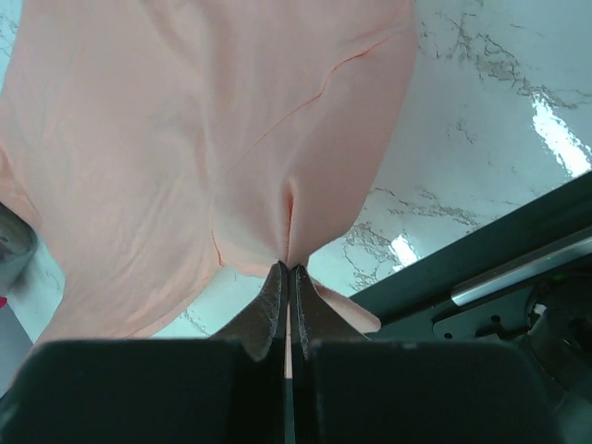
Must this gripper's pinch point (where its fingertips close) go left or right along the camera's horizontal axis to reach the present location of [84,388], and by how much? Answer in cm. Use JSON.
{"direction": "left", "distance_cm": 1.6}

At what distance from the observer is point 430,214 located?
0.932 ft

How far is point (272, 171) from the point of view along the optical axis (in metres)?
0.33

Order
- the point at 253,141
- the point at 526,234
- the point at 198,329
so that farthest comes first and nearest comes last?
the point at 198,329
the point at 253,141
the point at 526,234

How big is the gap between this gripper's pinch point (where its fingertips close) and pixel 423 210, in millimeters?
175

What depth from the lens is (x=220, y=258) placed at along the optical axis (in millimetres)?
402

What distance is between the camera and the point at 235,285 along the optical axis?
1.340ft

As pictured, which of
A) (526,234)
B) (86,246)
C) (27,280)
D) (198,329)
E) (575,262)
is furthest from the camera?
(27,280)

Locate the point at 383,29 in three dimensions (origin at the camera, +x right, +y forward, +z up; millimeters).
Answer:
(65, 261, 141)

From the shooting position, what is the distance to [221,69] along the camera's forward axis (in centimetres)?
33.4

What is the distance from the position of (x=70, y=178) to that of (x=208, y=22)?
0.33 m

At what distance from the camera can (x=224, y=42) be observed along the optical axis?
0.33 m

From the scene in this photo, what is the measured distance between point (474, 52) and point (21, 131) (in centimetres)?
61.1

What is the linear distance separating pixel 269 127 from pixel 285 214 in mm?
196

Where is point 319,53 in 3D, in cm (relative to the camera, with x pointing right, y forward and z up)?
(2.0, 28.8, 13.6)

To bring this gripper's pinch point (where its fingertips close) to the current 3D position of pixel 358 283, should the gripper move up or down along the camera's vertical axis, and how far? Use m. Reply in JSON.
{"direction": "down", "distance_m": 0.035}

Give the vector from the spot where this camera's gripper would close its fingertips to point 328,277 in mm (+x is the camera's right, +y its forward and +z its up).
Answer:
(35, 197, -32)

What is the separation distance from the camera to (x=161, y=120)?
0.39 meters

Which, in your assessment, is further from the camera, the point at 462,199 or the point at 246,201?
the point at 246,201

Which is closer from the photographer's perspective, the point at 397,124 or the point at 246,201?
the point at 397,124

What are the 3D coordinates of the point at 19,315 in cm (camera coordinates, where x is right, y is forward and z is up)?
(-56.2, 73.2, -19.1)

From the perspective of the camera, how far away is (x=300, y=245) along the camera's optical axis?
15.0cm

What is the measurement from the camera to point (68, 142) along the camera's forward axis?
48.8 centimetres

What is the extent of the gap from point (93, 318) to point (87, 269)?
0.246 ft

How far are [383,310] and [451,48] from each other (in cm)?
21.9

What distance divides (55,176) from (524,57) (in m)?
0.58
